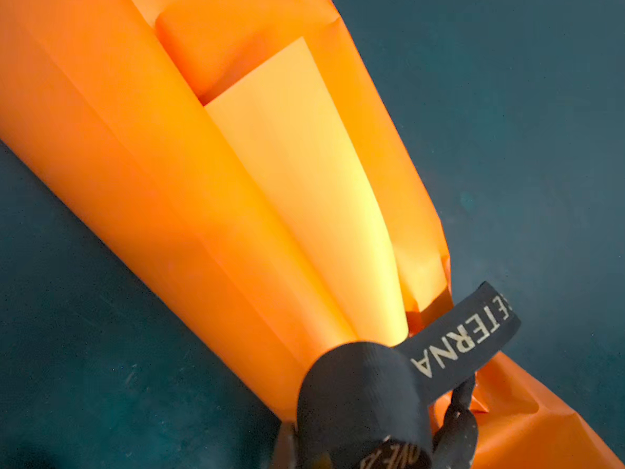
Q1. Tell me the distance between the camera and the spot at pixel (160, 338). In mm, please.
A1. 166mm

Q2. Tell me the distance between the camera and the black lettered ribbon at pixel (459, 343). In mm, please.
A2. 154mm

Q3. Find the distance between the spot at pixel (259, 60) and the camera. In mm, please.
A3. 149mm

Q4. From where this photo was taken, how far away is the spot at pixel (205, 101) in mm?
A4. 148mm

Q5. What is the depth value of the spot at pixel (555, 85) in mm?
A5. 339mm

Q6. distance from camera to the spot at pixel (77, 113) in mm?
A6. 123mm

